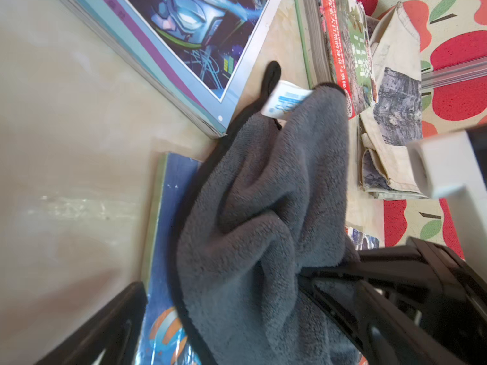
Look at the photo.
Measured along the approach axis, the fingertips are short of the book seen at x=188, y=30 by 10cm.
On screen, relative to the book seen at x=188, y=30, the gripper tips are lower.
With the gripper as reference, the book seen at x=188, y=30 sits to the left.
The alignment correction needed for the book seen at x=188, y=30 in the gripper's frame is 4cm to the left and 10cm up.
